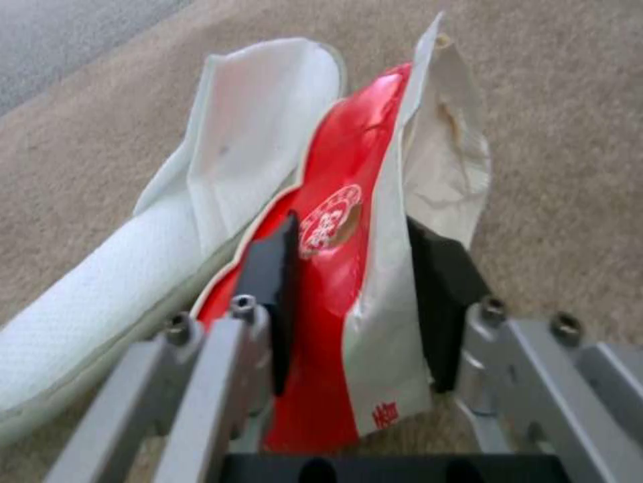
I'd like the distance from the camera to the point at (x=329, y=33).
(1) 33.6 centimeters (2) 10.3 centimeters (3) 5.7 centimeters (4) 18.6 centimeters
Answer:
(1) 33.6 centimeters
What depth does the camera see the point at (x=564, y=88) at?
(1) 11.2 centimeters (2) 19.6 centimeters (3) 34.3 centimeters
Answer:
(2) 19.6 centimeters
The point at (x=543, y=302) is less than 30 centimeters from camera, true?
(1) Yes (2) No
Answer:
(1) Yes
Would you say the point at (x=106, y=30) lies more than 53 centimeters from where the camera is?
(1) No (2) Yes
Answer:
(2) Yes
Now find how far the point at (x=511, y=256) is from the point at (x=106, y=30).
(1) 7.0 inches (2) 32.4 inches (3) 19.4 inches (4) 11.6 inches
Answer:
(2) 32.4 inches
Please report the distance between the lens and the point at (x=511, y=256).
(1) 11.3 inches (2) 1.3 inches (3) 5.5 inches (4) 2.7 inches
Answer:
(3) 5.5 inches
